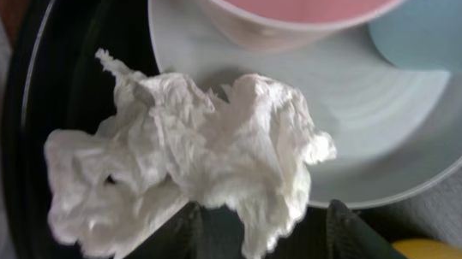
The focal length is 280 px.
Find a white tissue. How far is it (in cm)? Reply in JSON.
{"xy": [186, 147], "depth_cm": 10.5}
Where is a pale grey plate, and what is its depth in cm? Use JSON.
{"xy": [407, 120], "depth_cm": 15.9}
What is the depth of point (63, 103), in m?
0.14
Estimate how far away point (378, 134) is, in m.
0.16
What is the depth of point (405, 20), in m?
0.11
